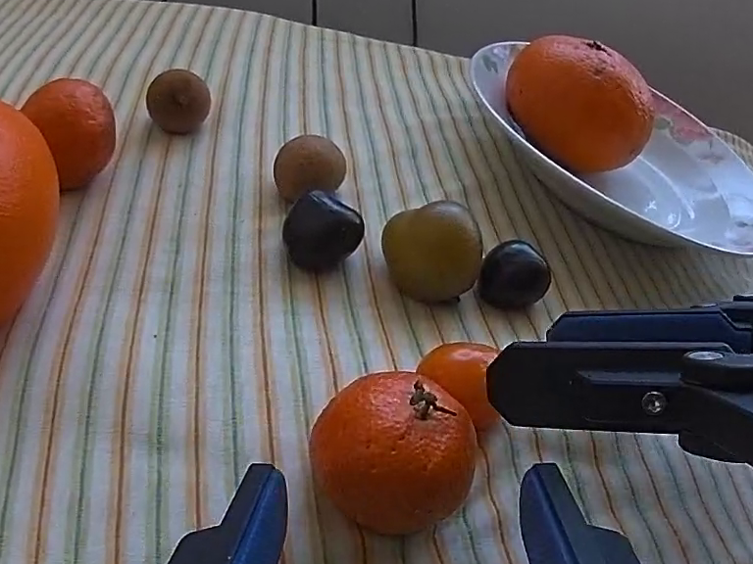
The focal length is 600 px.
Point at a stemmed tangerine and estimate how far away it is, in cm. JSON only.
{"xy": [391, 449], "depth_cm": 12.0}
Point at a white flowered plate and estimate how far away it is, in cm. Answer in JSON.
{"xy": [710, 219], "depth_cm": 28.2}
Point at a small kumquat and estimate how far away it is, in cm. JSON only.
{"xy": [461, 373], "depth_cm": 15.3}
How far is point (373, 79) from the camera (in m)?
0.297
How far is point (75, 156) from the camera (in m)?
0.172
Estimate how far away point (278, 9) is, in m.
0.445
